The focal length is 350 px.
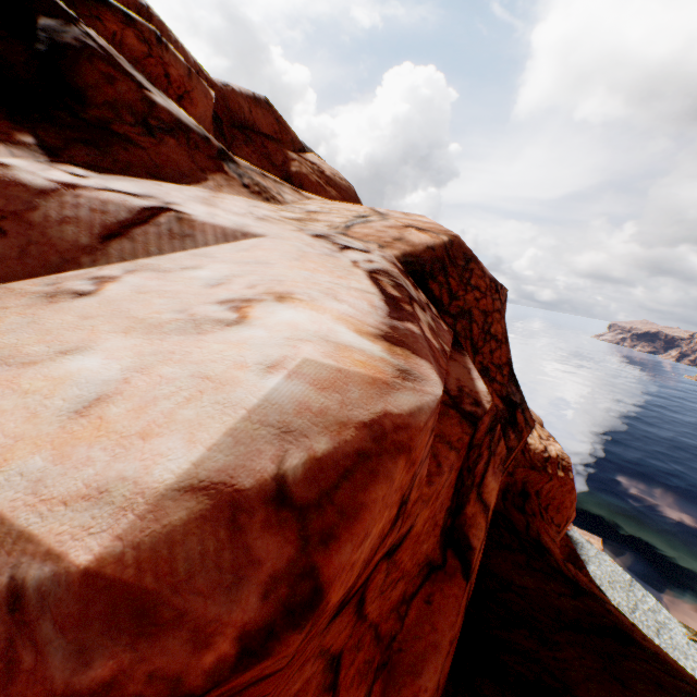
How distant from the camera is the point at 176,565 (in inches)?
68.9

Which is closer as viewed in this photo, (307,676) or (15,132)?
(307,676)

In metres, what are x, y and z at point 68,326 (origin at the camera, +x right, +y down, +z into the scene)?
(-2.75, -0.22, 3.42)

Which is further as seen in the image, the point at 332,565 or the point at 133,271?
the point at 133,271

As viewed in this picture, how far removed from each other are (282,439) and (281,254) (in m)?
3.70

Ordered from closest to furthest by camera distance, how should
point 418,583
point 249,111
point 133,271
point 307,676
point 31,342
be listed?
point 31,342 < point 307,676 < point 133,271 < point 418,583 < point 249,111

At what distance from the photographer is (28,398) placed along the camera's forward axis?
2.48 meters

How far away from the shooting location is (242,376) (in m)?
2.62

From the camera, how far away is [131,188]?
5898mm

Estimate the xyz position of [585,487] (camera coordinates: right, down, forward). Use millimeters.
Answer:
(29736, 17432, 43750)

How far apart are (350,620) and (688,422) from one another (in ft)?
347

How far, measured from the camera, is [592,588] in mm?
10641

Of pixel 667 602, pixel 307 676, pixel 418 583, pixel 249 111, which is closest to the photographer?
pixel 307 676

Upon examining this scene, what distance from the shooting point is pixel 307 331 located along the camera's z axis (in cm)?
321

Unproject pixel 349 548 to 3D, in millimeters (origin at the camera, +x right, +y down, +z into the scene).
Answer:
(3, 1250, 2180)

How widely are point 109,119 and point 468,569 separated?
1120 centimetres

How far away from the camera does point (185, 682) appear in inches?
65.5

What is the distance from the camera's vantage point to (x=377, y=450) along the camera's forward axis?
257 cm

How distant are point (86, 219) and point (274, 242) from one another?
2662 mm

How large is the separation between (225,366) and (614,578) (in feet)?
130

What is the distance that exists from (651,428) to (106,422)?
92.5m

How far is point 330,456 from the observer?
2.38 meters
